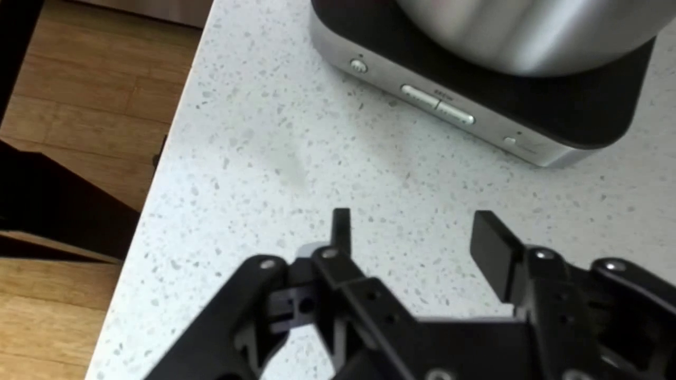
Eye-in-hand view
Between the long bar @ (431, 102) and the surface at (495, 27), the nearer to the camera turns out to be the surface at (495, 27).
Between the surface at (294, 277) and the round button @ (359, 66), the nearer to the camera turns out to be the surface at (294, 277).
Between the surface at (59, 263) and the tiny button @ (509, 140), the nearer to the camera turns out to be the tiny button @ (509, 140).
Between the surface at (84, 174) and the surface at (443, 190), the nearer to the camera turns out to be the surface at (443, 190).
